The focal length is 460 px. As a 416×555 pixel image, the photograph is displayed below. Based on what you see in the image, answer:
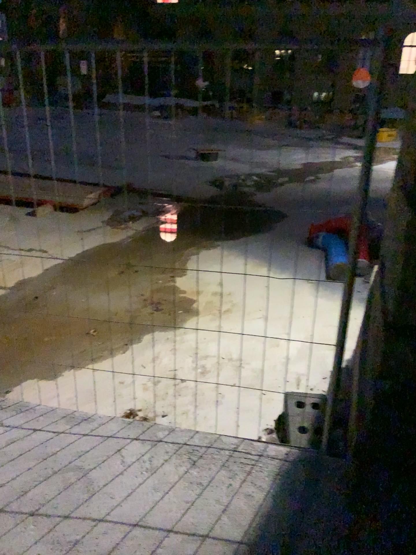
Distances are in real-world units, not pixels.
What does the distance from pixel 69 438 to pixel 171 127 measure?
1.47m

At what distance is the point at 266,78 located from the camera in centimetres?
170

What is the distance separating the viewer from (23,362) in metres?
3.25

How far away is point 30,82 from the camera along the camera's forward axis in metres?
1.90

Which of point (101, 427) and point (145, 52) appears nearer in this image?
point (145, 52)

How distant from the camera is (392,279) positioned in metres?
1.90

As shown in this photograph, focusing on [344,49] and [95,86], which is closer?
[344,49]

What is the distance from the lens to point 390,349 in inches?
75.4

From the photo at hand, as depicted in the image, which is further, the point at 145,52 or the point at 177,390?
the point at 177,390

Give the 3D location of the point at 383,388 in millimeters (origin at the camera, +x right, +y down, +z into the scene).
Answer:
(747, 494, 1947)

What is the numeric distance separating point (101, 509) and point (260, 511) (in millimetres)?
605

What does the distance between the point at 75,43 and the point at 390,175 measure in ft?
4.46

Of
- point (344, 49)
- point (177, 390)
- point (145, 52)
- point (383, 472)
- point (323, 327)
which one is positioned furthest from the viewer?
point (323, 327)

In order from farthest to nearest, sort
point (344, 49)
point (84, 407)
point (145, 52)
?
point (84, 407)
point (145, 52)
point (344, 49)

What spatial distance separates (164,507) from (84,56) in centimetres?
178

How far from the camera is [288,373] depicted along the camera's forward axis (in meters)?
3.13

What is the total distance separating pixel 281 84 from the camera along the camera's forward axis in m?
1.70

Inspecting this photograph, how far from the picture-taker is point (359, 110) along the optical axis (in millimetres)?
1666

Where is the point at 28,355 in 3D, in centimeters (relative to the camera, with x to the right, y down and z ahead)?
(-129, 61, 332)

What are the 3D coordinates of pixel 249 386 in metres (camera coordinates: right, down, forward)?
(0.27, 0.74, 2.96)

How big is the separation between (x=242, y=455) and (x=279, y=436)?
33cm

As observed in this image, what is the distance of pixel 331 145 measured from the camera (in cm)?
175

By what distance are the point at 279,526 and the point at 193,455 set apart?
490mm
